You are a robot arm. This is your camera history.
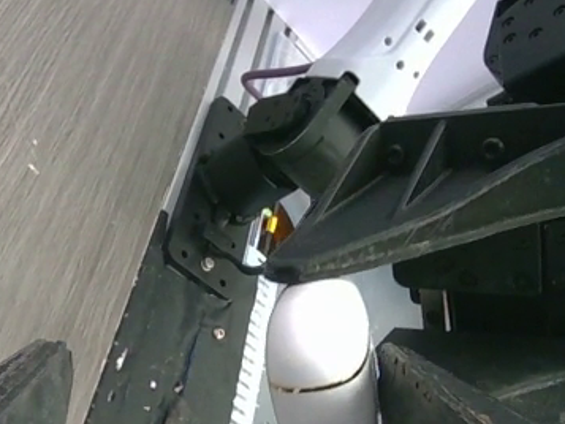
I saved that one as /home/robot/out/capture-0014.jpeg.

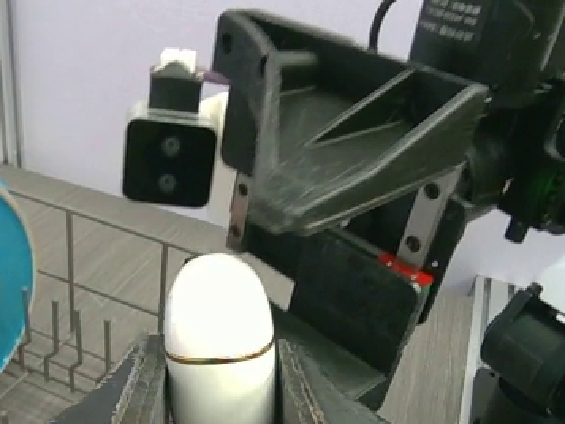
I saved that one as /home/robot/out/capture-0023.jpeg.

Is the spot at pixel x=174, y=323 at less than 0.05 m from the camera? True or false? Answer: False.
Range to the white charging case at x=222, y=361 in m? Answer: 0.116
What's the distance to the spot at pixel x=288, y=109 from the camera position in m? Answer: 0.186
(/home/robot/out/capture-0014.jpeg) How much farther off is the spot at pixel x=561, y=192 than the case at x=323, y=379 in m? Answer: 0.037
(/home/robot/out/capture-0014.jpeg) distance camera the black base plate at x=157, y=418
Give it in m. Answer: 0.385
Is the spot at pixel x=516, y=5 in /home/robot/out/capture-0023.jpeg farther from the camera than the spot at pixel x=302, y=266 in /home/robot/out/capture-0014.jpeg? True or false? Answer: True.
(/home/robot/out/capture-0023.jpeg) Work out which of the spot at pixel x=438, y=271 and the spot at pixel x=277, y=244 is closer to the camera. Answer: spot at pixel x=438, y=271
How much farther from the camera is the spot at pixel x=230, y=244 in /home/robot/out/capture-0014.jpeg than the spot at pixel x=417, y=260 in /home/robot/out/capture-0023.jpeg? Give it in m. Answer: 0.288
